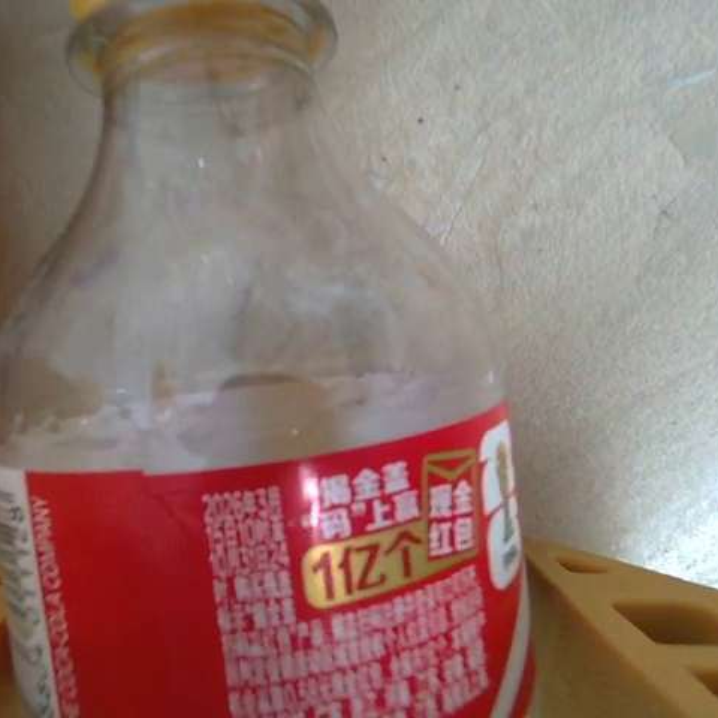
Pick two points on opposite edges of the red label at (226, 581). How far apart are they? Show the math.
Real size ~ 5.4 cm
Opposite edges: (38, 596), (521, 560)
Size in pixels = sqrt((521 - 38)**2 + (596 - 560)**2) = 484 px
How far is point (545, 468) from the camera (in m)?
0.10
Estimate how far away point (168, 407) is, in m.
0.06
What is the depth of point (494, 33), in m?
0.09
